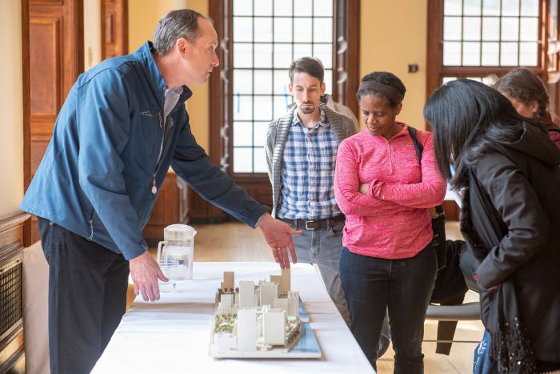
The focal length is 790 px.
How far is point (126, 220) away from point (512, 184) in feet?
3.60

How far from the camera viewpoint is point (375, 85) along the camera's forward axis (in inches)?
122

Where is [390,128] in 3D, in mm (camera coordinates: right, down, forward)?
(439, -233, 3146)

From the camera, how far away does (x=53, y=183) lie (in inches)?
101

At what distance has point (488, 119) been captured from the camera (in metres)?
2.22

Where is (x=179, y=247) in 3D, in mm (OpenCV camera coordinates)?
(-370, 221, 2906)

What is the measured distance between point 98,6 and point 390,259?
4.22 metres

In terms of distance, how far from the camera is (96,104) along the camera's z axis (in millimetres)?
2422

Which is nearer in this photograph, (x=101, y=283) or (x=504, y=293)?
(x=504, y=293)

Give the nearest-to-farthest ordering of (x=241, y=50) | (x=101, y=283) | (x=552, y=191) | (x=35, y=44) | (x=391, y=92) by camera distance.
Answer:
(x=552, y=191) < (x=101, y=283) < (x=391, y=92) < (x=35, y=44) < (x=241, y=50)

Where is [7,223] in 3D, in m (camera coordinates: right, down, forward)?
(-1.28, 0.17, 3.71)

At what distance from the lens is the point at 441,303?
170 inches

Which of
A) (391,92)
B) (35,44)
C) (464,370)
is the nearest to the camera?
(391,92)

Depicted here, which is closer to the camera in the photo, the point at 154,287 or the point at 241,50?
the point at 154,287

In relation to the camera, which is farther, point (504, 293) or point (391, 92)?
point (391, 92)

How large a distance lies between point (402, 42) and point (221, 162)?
3.19 metres

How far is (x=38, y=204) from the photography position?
101 inches

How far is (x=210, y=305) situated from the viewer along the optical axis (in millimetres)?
2510

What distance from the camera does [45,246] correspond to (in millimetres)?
2557

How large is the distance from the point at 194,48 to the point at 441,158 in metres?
0.92

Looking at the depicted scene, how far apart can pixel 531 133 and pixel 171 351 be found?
45.0 inches

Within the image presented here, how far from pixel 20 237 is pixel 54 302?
1.58 meters

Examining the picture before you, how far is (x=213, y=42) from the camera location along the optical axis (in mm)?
2695
